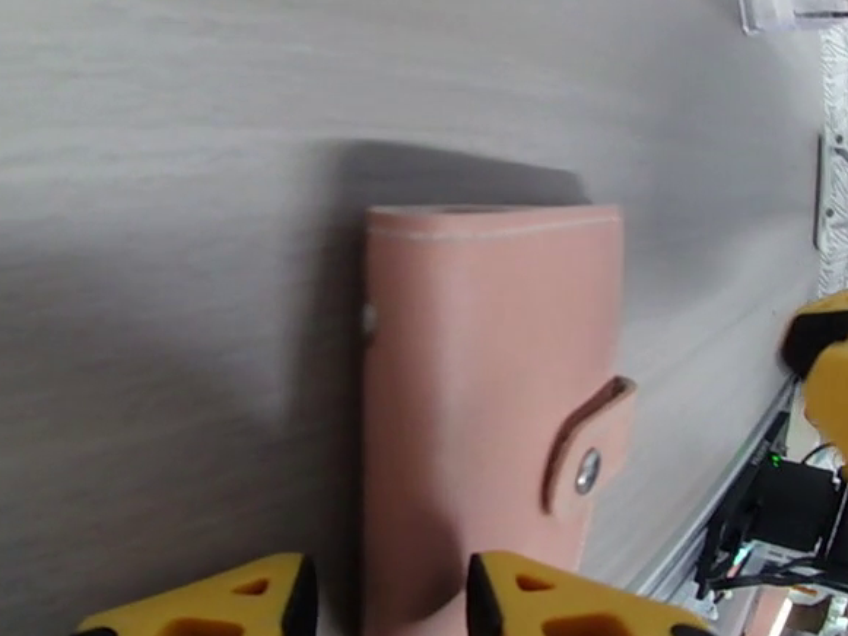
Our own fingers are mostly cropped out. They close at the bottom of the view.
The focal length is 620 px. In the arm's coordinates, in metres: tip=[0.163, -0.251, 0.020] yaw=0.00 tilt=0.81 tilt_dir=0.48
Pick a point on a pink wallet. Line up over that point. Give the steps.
Pink wallet: pixel (495, 396)
Spot straight below the gripper: (387, 586)
Offset right in the picture ≈ 0.018 m
Offset up in the picture ≈ 0.031 m
Picture right, in the arm's axes = (cos(yaw), sin(yaw)) = (cos(0.00), sin(0.00)) = (1.000, 0.000)
Picture up, in the arm's axes = (-sin(yaw), cos(yaw)) = (0.000, 1.000)
Move = offset right × picture right + offset up × picture up = 0.018 × (1.000, 0.000) + 0.031 × (0.000, 1.000) = (0.018, 0.031) m
Target = tip + move = (0.163, -0.251) + (0.018, 0.031) = (0.181, -0.220) m
Length of the move = √(0.018² + 0.031²) = 0.036 m
Already lined up (within 0.02 m)? 0.036 ≥ 0.02, so no
